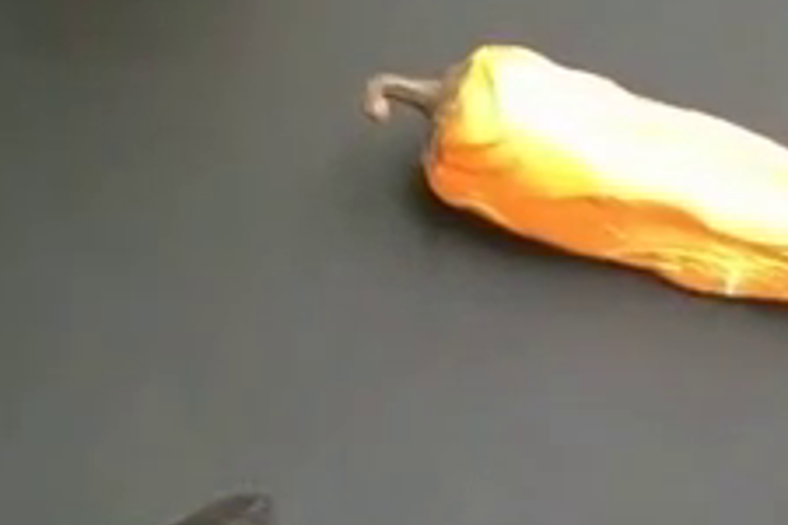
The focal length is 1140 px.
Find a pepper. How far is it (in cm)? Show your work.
Position in the image: (625, 176)
Edge pixels: (620, 263), (677, 105)
Size in pixels = √((677 − 620)² + (263 − 105)²) = 168 px
Physical size ≈ 3.9 cm
Distance from the camera = focal length × physical size / size in pixels = 1140 × 3.9 / 168 = 26.5 cm
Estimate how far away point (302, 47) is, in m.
0.275
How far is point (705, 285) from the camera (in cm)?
27.6
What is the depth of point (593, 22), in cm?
30.5
